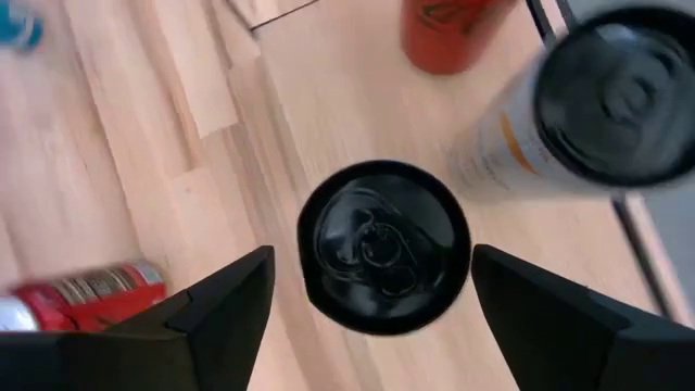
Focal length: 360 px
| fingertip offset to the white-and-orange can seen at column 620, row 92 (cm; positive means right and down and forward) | 6.9, -4.8, 1.0 |
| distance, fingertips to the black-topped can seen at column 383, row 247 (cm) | 0.9 |
